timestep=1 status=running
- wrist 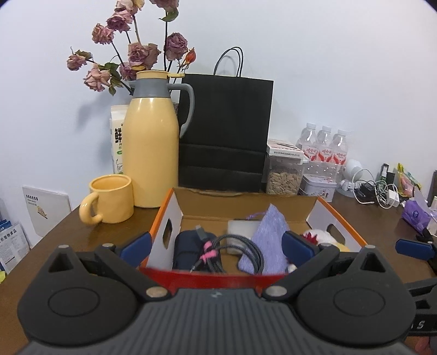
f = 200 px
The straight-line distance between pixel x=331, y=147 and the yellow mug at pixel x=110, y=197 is 68.0 cm.
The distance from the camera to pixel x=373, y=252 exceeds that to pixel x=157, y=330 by 3.3 cm.
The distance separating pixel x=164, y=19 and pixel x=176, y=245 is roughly 44.5 cm.
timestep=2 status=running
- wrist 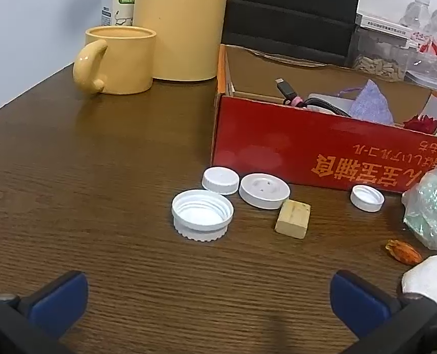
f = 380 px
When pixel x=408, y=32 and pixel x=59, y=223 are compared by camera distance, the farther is pixel x=408, y=32.
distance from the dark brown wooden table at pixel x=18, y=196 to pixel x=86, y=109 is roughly 18.5 cm
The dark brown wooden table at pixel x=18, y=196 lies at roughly 26.2 cm from the camera.
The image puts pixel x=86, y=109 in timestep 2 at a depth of 42.1 cm.
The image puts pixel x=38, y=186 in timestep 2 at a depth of 27.7 cm.
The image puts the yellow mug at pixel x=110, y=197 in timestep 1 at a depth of 36.2 cm.
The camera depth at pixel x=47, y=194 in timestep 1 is 76.3 cm.
